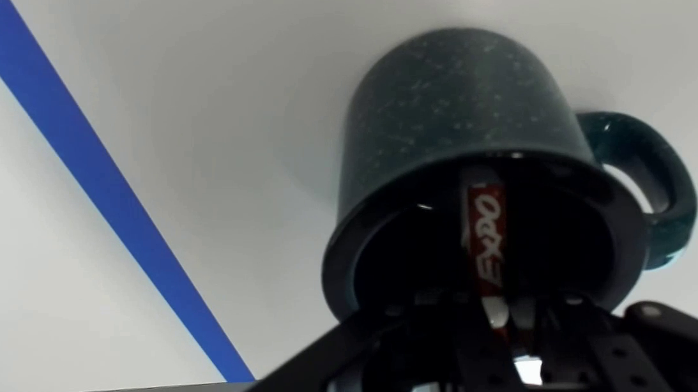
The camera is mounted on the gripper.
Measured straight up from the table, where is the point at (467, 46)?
around 0.023 metres
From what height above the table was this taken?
around 0.181 metres
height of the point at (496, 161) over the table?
around 0.091 metres
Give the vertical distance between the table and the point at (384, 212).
around 0.091 metres
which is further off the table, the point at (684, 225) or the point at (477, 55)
the point at (684, 225)
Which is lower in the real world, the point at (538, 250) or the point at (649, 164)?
the point at (649, 164)
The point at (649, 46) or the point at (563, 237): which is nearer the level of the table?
the point at (649, 46)
